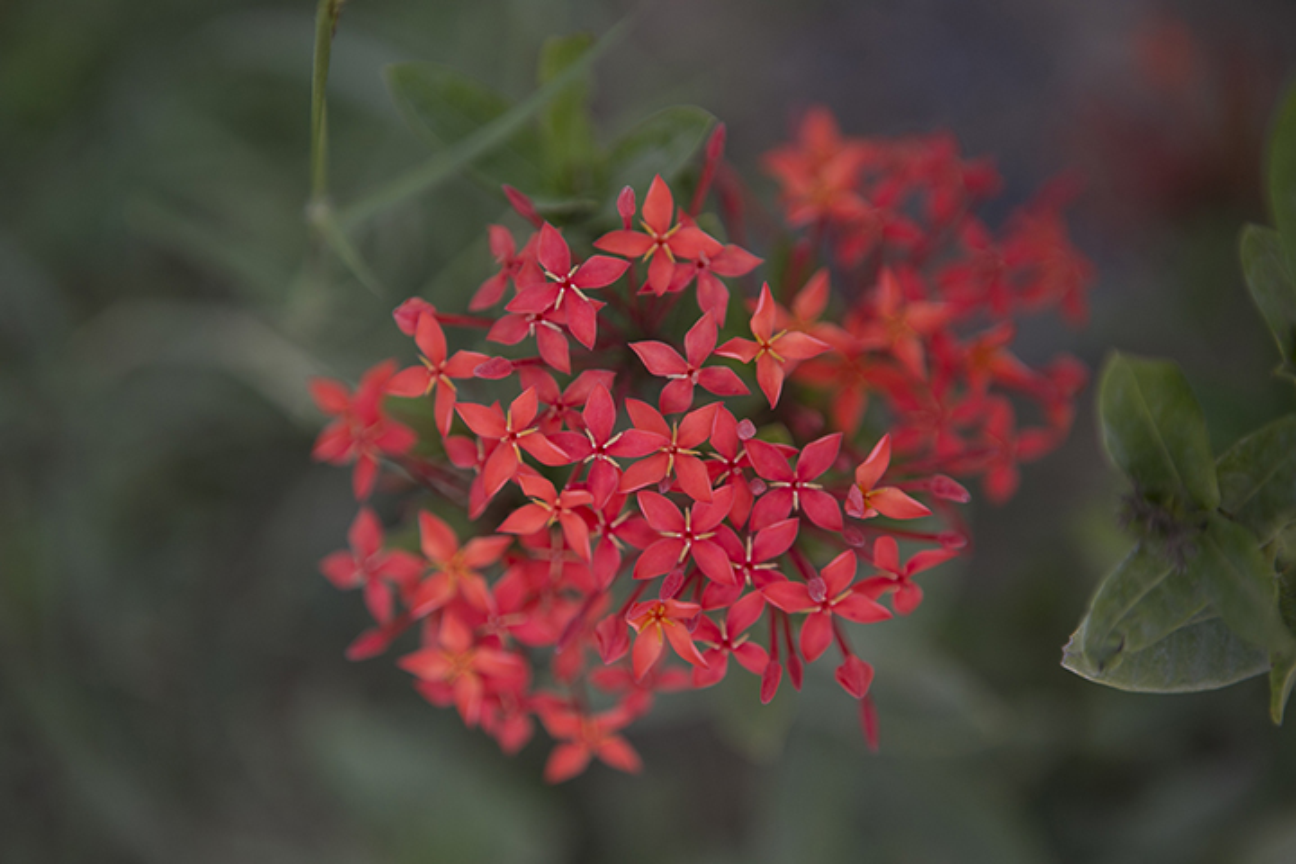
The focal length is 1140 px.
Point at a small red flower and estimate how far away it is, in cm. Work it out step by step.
Position in the image: (359, 425)
Opposite edges: (360, 378), (368, 495)
Size in pixels = sqrt((368 - 360)^2 + (495 - 378)^2) = 117 px
Actual size: about 1.8 cm
Depth = focal length * actual size / size in pixels = 1140 * 1.8 / 117 = 17.5 cm
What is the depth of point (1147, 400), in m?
0.17
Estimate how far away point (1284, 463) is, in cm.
16.3
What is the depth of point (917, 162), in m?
0.20
